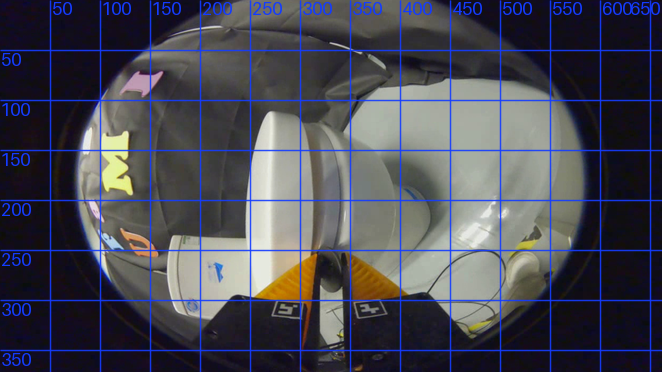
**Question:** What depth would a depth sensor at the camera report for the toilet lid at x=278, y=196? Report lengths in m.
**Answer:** The camera is 0.143 metres from the toilet lid at x=278, y=196.

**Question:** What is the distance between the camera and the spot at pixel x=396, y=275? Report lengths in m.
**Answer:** It's roughly 0.497 metres from the lens.

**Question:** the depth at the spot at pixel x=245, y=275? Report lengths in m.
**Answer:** Looks like 0.398 metres.

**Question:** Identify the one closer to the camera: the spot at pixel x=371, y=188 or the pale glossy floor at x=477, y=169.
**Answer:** The spot at pixel x=371, y=188, by the look of it.

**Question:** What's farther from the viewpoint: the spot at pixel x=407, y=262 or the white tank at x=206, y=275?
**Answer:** The spot at pixel x=407, y=262 is deeper.

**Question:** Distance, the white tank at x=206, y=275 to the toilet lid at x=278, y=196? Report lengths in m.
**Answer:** Close to 0.467 metres.

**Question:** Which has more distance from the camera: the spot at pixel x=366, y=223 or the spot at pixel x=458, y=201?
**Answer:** I'd go with the spot at pixel x=458, y=201.

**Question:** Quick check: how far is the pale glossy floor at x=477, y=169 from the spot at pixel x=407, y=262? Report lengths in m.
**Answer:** approx 0.414 metres

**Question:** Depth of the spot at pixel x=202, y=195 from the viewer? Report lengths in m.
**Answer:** Depth: 0.788 metres.

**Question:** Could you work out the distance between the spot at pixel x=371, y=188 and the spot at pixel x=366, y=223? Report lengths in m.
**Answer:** My estimate is 0.046 metres.

